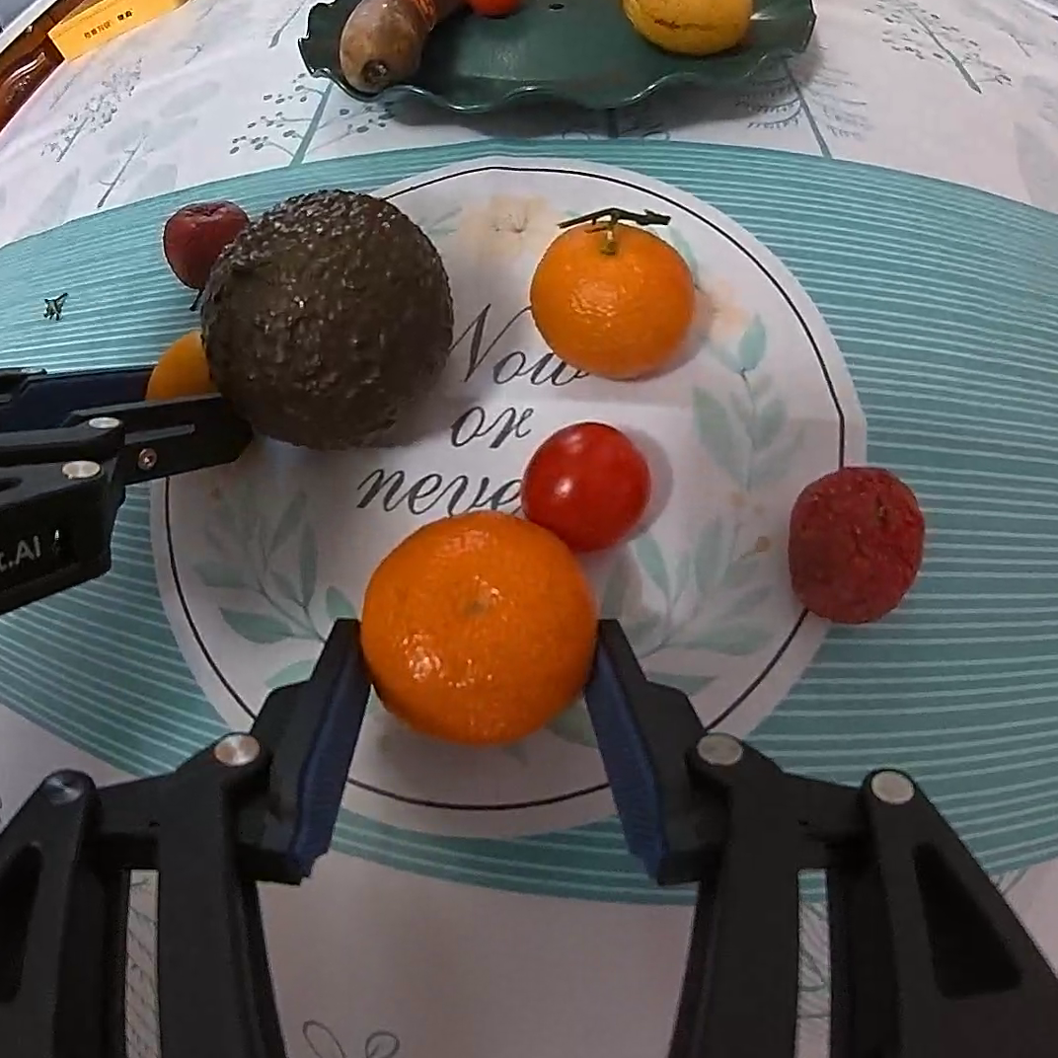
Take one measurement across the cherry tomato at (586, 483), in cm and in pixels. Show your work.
True size ~ 2.7 cm
Edges: (538, 448), (642, 524)
Size in pixels = sqrt((642 - 538)**2 + (524 - 448)**2) = 129 px
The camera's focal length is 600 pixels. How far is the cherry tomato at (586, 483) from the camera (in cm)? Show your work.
Distance from the camera = focal length * true size / size in pixels = 600 * 2.7 / 129 = 12.6 cm
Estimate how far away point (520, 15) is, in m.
0.225
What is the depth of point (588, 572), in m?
0.137
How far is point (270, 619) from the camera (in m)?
0.148
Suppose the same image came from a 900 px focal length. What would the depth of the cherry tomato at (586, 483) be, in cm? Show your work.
Distance from the camera = focal length * true size / size in pixels = 900 * 2.7 / 129 = 18.8 cm
